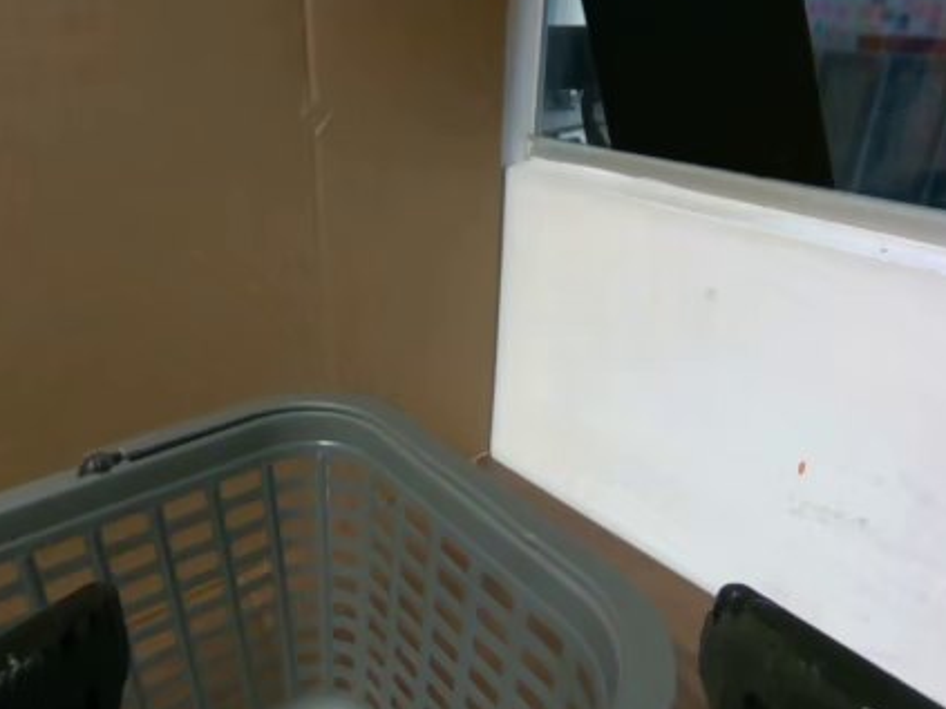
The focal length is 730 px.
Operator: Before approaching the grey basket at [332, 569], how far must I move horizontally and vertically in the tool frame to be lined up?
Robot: left 53 mm, down 269 mm
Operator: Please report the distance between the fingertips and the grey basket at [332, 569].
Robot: 417 mm
